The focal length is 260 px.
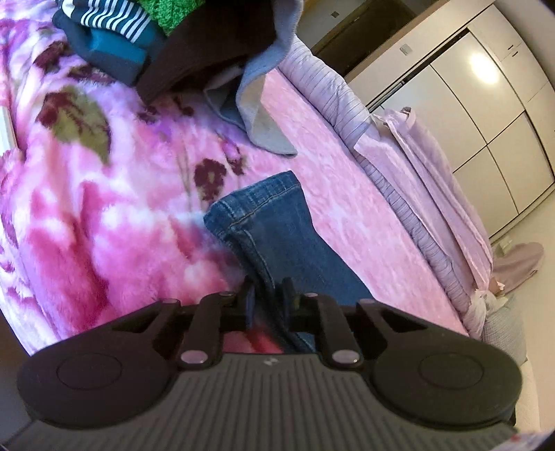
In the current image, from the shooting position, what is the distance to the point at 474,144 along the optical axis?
64.92 inches

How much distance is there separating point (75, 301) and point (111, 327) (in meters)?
0.037

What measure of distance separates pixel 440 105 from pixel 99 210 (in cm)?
235.2

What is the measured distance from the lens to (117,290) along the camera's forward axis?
100 millimetres

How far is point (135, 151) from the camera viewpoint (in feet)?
0.469

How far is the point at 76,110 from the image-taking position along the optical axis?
0.390ft

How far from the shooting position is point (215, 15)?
0.492 feet

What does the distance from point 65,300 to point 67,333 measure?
1.4 centimetres

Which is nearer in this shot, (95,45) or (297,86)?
(95,45)

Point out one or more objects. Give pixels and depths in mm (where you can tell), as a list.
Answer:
- grey garment (257, 115)
- folded lilac duvet (416, 167): 698 mm
- pink blanket (347, 215)

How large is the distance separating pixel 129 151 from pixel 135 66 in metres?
0.085

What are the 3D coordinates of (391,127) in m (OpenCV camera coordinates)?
(0.356, -0.288, 0.678)

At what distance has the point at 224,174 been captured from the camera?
0.684 ft

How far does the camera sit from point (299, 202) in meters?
0.220

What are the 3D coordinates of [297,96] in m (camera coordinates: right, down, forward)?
(0.075, -0.385, 0.712)

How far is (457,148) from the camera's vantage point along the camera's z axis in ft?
5.687

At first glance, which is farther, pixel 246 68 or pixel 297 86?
pixel 297 86

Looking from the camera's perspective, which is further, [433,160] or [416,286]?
[433,160]
